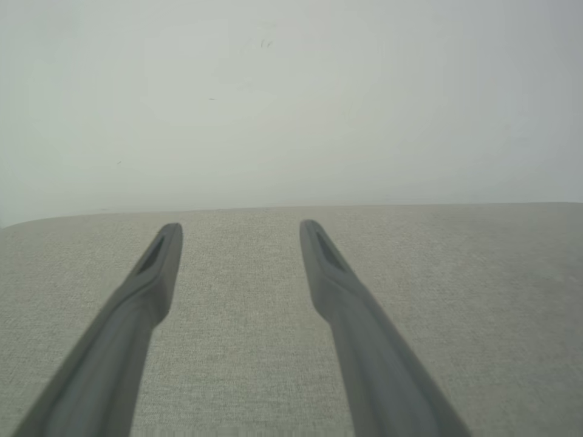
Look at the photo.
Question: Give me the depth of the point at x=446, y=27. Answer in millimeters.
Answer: 549 millimeters.

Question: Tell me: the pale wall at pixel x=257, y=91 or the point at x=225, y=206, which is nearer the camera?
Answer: The pale wall at pixel x=257, y=91.

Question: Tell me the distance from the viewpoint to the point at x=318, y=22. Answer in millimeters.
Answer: 521 millimeters.

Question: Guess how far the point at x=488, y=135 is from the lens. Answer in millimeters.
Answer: 656 millimeters.

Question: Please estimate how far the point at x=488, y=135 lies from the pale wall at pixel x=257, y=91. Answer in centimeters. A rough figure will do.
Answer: 49 centimeters.

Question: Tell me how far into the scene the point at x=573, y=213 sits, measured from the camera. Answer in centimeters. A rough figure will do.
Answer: 50 centimeters.

